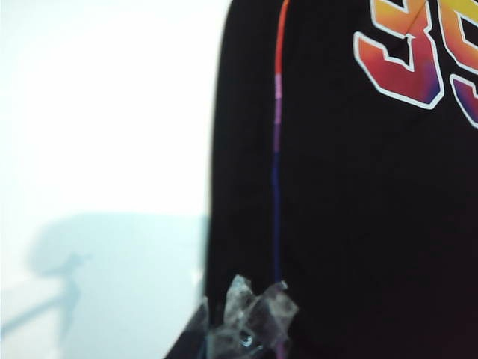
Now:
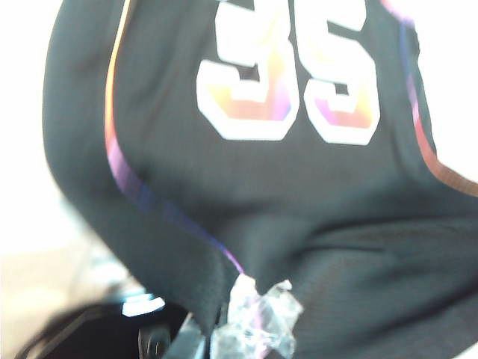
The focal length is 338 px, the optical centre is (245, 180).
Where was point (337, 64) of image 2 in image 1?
out of view
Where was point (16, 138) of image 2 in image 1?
out of view
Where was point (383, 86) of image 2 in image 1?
out of view
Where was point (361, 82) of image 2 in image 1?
out of view
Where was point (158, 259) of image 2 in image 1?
out of view
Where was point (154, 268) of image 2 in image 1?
out of view
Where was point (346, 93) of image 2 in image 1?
out of view
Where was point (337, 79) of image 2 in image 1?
out of view
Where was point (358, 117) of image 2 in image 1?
out of view
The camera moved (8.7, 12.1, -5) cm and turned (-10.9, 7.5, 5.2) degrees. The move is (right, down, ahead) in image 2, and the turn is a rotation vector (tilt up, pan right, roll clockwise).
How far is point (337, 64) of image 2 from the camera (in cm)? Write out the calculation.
Same point in image 1: out of view, so can't triangulate
Depth by eye ≈ 37.8 cm
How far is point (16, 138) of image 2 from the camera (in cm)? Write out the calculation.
Same point in image 1: out of view, so can't triangulate
Depth by eye ≈ 20.1 cm
